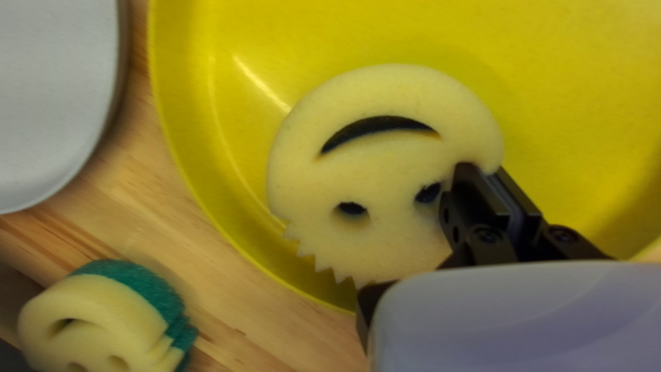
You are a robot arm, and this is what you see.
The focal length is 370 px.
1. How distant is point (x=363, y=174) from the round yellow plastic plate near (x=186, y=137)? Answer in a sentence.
The round yellow plastic plate near (x=186, y=137) and point (x=363, y=174) are 9.6 cm apart.
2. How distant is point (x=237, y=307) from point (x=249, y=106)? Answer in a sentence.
Point (x=249, y=106) and point (x=237, y=307) are 13.5 cm apart.
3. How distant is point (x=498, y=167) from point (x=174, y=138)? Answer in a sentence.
Point (x=174, y=138) and point (x=498, y=167) are 14.9 cm apart.
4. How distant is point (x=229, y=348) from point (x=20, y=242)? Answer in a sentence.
Point (x=20, y=242) and point (x=229, y=348) are 16.6 cm apart.
